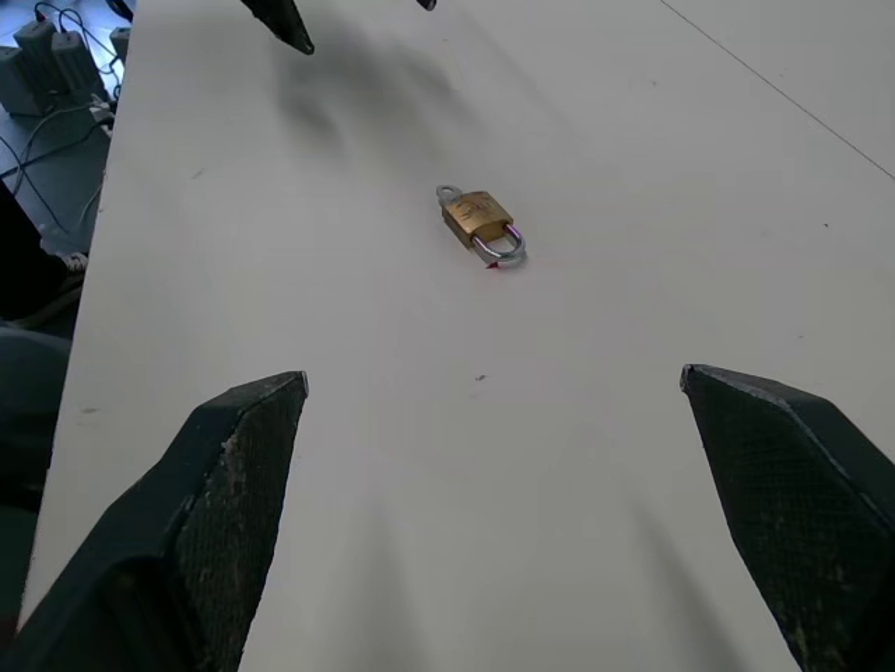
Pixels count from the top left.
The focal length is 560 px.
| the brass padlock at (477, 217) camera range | 23.6 cm |
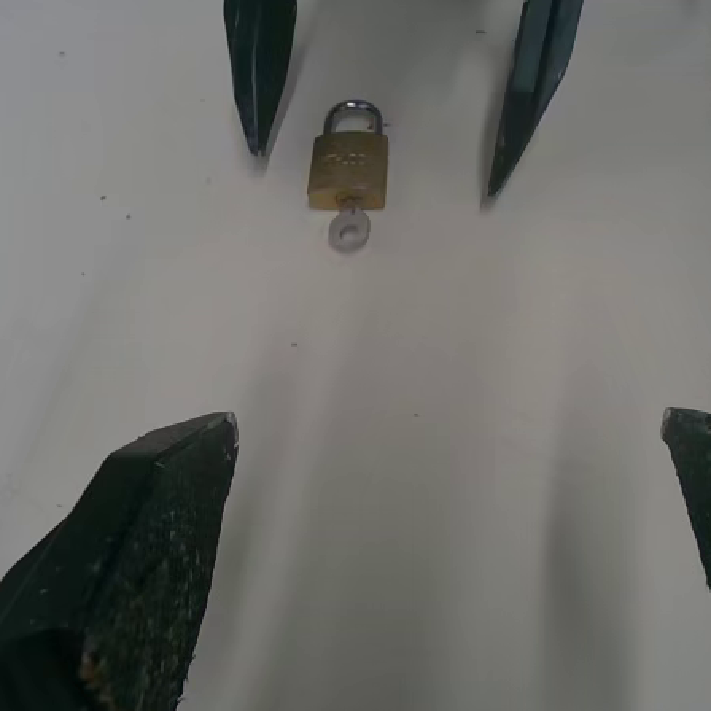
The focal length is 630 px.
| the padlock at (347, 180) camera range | 18.2 cm |
